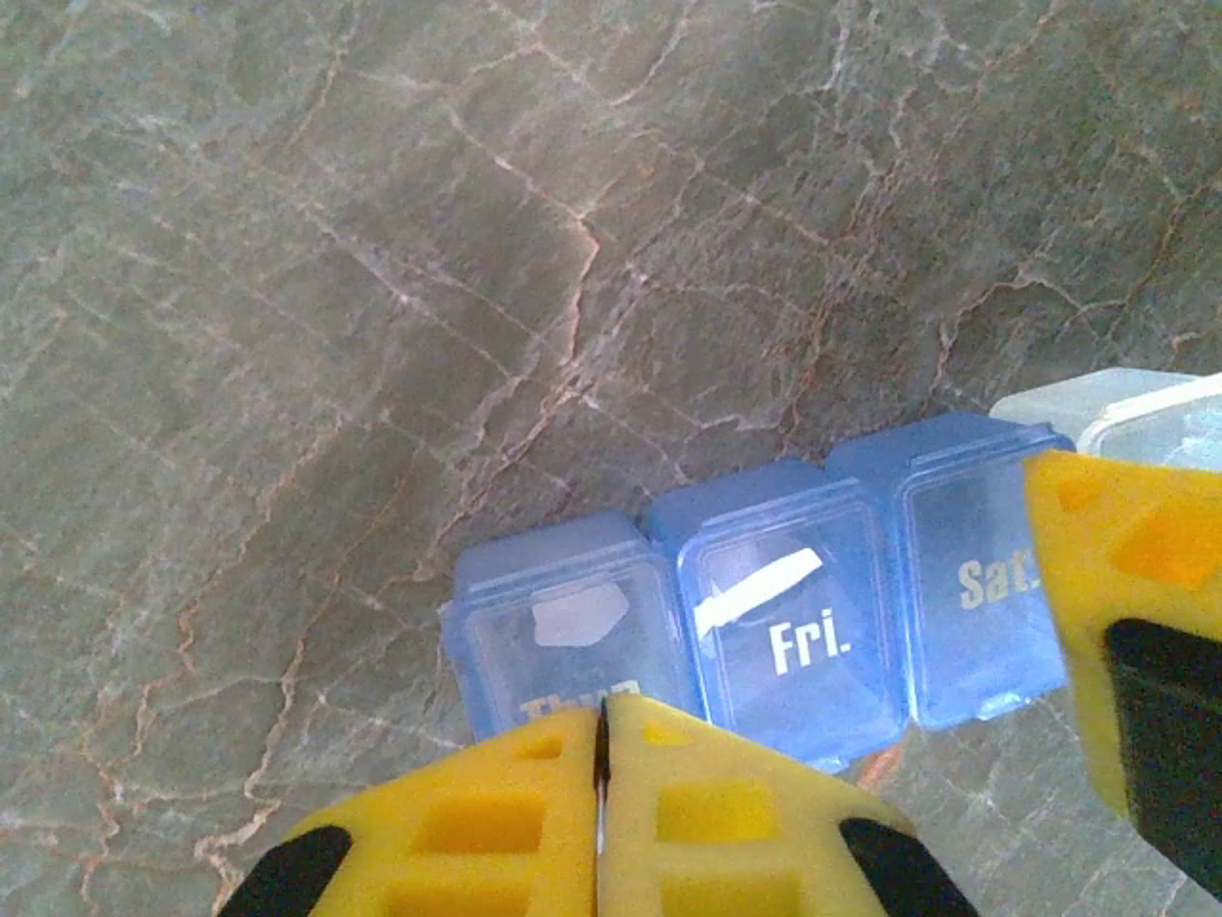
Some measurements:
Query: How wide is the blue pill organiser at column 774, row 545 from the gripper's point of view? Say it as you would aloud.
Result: twenty-six millimetres
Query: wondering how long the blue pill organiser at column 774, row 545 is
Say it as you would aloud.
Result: forty-four millimetres
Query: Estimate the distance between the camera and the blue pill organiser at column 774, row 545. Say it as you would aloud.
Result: ninety-eight millimetres
